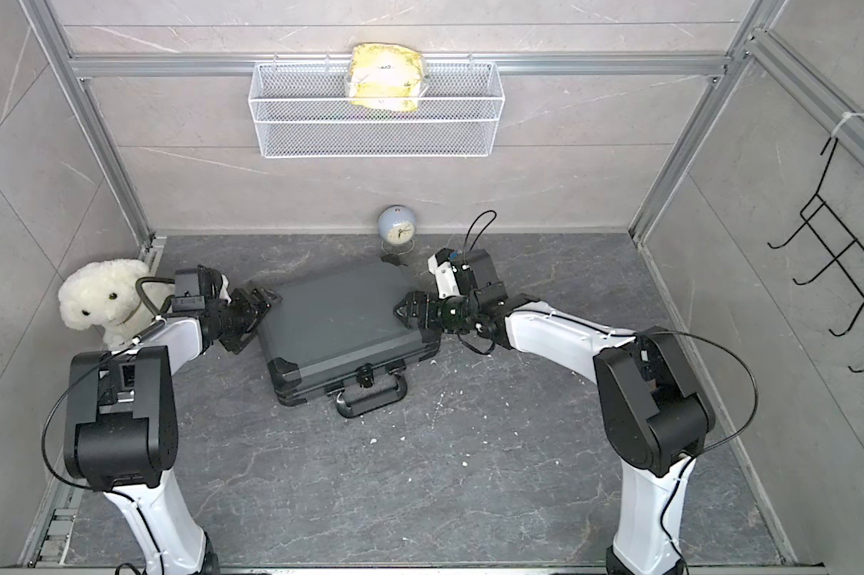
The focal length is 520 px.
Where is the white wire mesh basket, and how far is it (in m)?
(291, 114), 0.906 m
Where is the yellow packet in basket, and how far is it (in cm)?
(384, 77), 87.7 cm
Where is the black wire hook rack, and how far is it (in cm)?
(825, 260), 75.5 cm
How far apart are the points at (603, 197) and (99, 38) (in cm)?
108.3
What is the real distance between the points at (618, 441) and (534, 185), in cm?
73.8
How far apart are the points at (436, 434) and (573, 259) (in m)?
0.544
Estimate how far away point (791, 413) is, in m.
0.840
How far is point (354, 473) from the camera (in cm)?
87.8
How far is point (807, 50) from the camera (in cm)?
80.8
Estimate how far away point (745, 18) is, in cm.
88.4
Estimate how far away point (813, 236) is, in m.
0.779
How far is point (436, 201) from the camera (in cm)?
120.2
